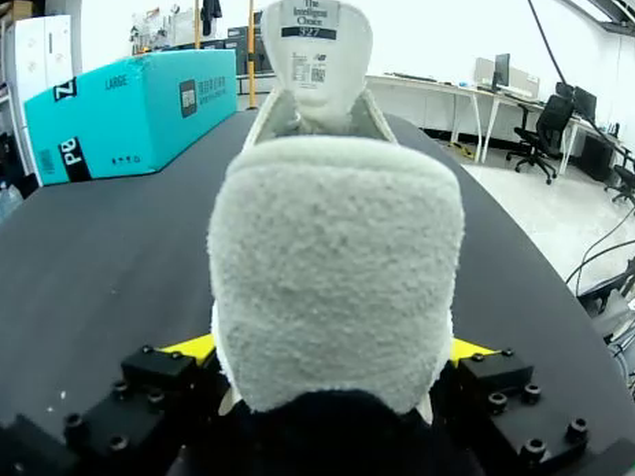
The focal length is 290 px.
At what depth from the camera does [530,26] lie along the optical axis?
2111 mm

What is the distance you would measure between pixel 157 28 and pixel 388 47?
2.595 m

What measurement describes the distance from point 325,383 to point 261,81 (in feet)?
10.239

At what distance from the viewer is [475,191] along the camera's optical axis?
0.988 feet

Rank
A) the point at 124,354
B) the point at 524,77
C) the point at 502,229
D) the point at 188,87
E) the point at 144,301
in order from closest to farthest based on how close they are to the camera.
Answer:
1. the point at 124,354
2. the point at 144,301
3. the point at 502,229
4. the point at 188,87
5. the point at 524,77

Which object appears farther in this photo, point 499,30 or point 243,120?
point 499,30

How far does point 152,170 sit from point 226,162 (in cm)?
10.2

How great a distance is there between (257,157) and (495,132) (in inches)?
150.94

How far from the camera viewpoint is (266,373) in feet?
0.201

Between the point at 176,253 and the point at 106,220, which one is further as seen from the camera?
the point at 106,220

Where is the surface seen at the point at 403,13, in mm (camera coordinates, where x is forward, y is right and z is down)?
(2258, 893, -2366)

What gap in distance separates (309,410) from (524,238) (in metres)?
0.261

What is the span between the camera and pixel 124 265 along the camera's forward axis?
7.35 inches

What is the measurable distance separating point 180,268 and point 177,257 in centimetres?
1.4

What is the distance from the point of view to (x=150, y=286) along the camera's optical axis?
17.2cm

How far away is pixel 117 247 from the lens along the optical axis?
0.668 ft

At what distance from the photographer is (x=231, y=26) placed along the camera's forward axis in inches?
86.38

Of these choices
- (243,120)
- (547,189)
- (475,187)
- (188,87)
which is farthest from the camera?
(547,189)

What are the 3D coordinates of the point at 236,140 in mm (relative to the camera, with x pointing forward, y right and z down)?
(429, -129, -154)

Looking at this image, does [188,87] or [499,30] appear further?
[499,30]

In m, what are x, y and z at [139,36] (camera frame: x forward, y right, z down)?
(2.243, -2.087, -2.311)

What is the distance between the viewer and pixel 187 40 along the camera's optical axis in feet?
6.848

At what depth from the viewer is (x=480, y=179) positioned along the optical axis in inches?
86.62
